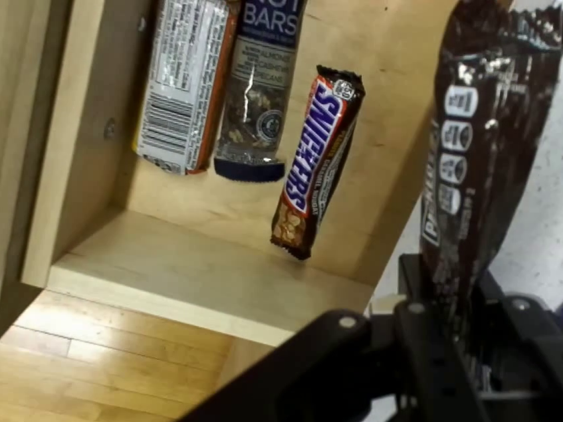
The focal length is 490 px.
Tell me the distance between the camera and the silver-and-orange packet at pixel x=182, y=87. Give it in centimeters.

27.6 centimeters

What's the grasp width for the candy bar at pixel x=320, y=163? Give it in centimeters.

3.2 centimeters

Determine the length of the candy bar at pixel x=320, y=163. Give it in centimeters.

12.3 centimeters

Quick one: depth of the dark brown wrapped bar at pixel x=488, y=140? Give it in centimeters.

11.3 centimeters

